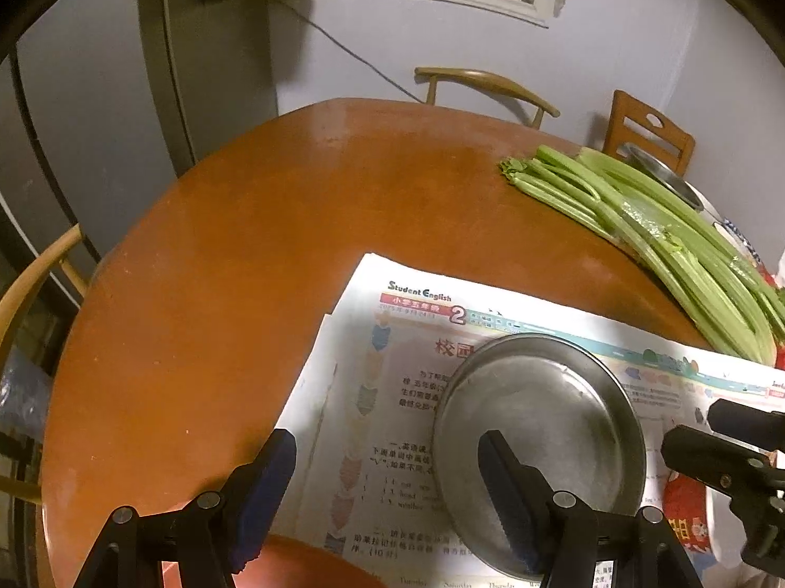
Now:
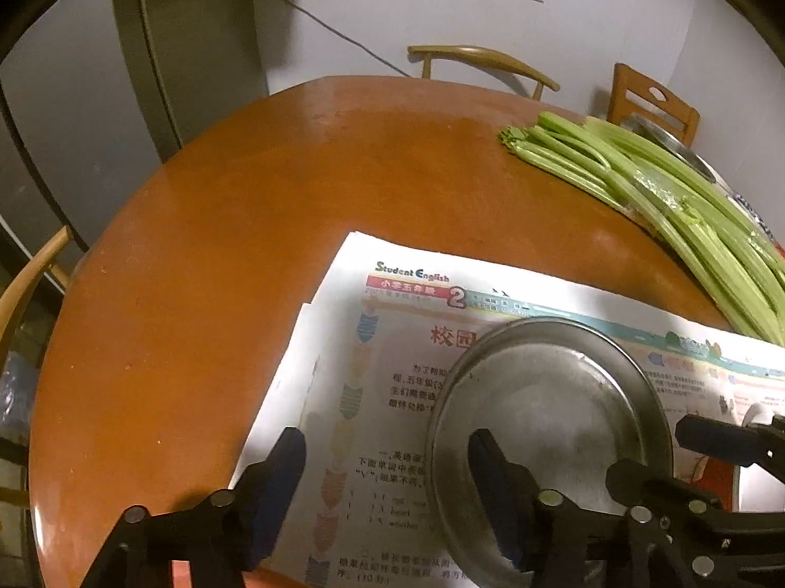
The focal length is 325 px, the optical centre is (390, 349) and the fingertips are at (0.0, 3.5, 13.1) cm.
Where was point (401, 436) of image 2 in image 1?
[409, 430]
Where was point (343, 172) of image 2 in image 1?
[352, 196]
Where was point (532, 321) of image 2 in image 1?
[522, 337]
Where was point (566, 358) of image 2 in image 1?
[551, 370]
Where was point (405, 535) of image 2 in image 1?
[411, 515]
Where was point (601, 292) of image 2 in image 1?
[585, 314]
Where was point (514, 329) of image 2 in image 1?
[506, 344]
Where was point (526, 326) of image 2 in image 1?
[517, 341]
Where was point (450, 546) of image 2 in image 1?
[454, 527]
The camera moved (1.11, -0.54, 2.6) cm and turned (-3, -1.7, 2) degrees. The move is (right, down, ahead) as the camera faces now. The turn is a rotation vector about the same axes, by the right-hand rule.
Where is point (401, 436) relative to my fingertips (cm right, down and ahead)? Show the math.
In image 1: (409, 430)
Lens distortion: small
With the camera's turn undone = (409, 430) rotated by (3, 1.7, -2) degrees = (421, 411)
Disparity in y = 411 - 436 = -25 px
Pixels from centre = 411 - 349 = 62 px
Depth = (focal length × move down - pixels from centre × move ahead) / disparity = (325 × (-0.54) - 62 × 2.6) / (-25) = (-175.5 - 161.2) / (-25) = -336.7 / (-25) = 13.5 cm
Right of the camera = (x - centre x) × depth / focal length = (401 - 390) × 13.5 / 325 = 0.5 cm
Down from the camera = (y - centre y) × depth / focal length = (436 - 349) × 13.5 / 325 = 3.6 cm
Offset = (right, down, depth) - fingertips = (0.5, 3.6, 13.5) - (0.0, 3.5, 13.1) = (0.5, 0.1, 0.4) cm
Between the fingers? yes
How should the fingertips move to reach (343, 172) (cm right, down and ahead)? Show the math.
In image 1: (352, 196)
Lens distortion: too large to triangulate
Estimated depth ≈ 22.9 cm
Right of the camera ≈ -3.7 cm
Down from the camera ≈ -14.2 cm
Offset = (right, down, depth) - fingertips = (-3.7, -14.2, 22.9) - (0.0, 3.5, 13.1) = (-3.7, -17.7, 9.8) cm
Between the fingers? no
